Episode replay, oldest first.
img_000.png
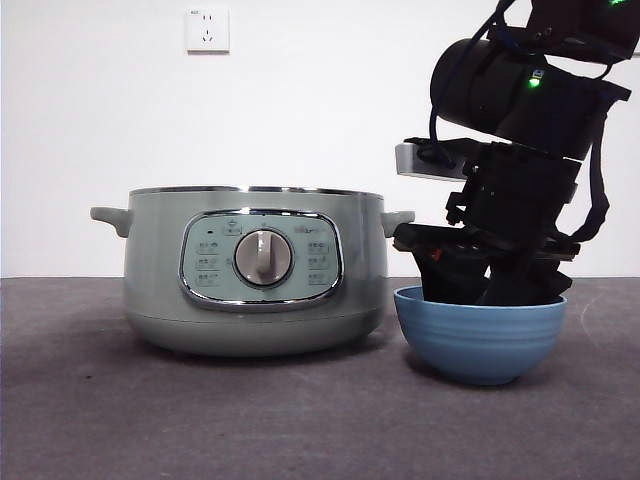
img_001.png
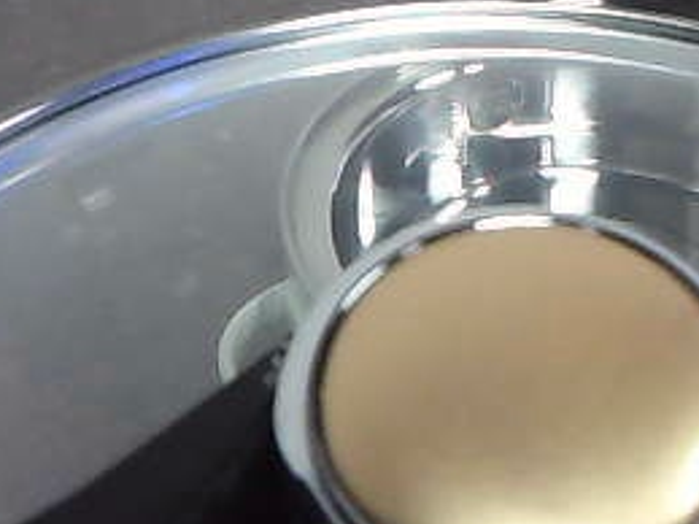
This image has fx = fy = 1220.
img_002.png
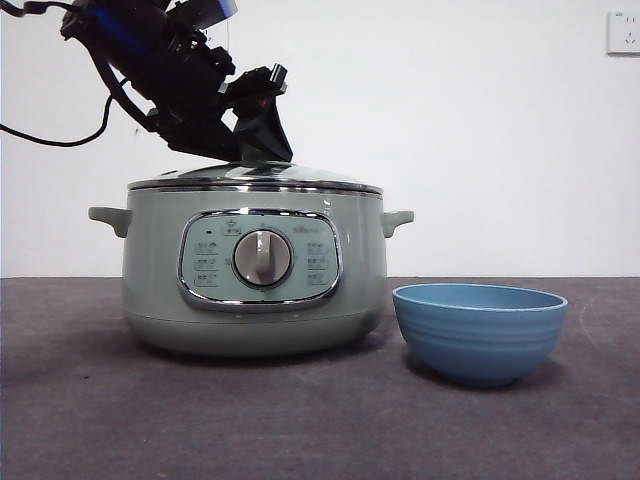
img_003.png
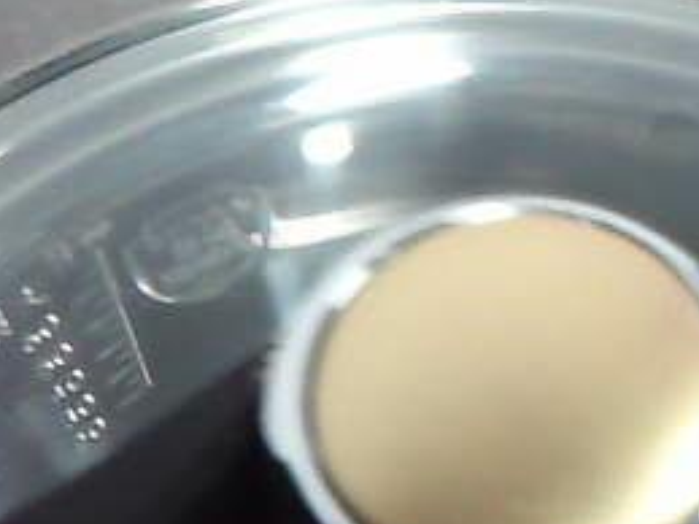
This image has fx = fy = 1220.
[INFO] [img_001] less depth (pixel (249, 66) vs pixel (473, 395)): pixel (473, 395)
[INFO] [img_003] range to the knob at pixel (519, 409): 10 centimeters
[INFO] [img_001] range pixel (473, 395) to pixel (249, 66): 12 centimeters
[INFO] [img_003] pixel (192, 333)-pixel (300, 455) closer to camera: pixel (300, 455)
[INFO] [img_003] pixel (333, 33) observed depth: 19 centimeters
